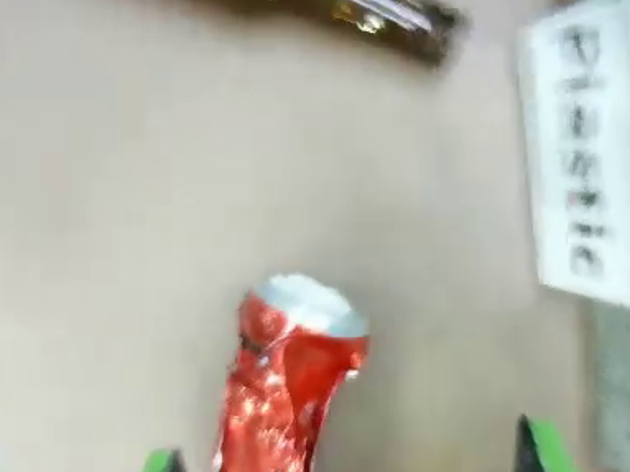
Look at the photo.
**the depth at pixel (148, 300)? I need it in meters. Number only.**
0.280

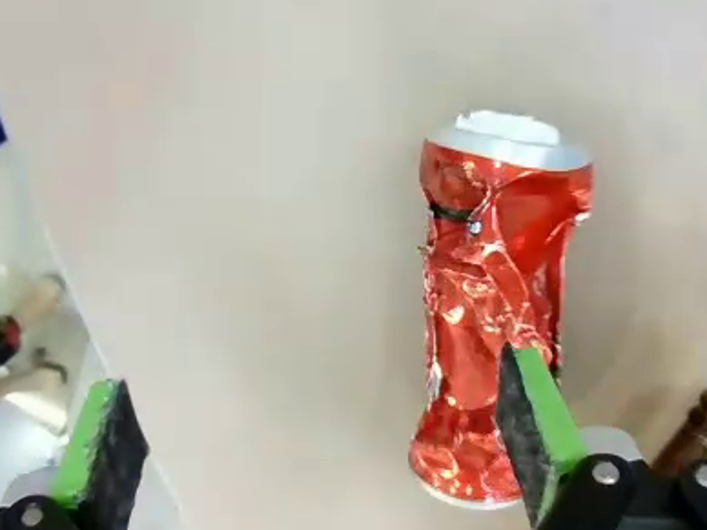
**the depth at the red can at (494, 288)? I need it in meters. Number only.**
0.199

